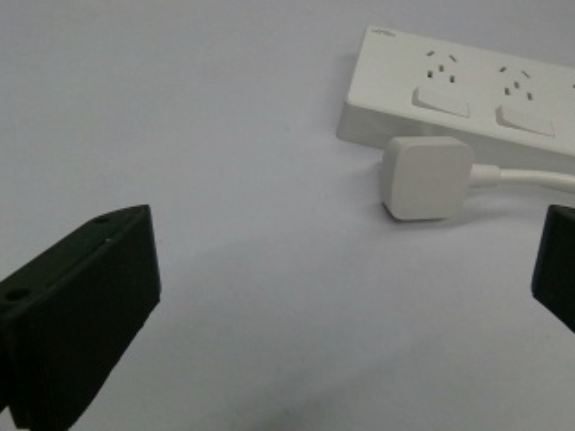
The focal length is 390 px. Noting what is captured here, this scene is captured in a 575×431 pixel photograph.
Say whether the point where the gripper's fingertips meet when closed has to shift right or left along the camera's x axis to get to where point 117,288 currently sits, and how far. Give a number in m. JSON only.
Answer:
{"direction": "left", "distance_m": 0.052}

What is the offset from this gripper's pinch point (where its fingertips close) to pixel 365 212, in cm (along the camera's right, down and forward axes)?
(1.8, -0.3, 7.2)

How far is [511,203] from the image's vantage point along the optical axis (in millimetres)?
190

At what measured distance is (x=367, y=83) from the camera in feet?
0.676

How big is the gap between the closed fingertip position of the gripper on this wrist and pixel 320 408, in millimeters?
67

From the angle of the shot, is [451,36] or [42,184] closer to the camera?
[42,184]

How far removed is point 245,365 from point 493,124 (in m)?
0.163

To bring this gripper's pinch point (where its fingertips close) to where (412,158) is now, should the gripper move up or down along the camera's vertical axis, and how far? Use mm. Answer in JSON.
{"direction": "up", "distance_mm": 26}

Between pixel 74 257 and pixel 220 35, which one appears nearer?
pixel 74 257

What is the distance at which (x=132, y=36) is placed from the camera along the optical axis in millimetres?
264

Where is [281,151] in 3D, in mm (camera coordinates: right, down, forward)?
(-3, -33, 205)

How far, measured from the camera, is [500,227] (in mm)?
181

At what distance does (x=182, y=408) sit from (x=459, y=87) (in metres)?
0.202

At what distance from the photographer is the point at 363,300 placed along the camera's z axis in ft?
0.509

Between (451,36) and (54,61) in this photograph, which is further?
(451,36)

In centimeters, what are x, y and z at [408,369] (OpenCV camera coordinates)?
(4.5, 5.6, 13.9)

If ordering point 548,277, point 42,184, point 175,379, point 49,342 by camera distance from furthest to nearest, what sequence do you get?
point 42,184 → point 175,379 → point 548,277 → point 49,342

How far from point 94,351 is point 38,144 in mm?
166

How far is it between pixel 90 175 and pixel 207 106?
0.072 m

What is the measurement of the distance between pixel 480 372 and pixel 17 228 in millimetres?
193

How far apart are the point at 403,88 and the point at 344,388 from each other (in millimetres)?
152

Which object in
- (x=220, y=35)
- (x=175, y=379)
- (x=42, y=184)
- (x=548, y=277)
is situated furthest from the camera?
(x=220, y=35)

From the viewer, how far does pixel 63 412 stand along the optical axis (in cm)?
6.4

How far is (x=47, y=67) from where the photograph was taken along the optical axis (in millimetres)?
238

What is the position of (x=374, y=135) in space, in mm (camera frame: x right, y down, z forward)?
(47, -43, 204)

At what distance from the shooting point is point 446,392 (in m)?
0.135

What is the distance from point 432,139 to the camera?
0.544 feet
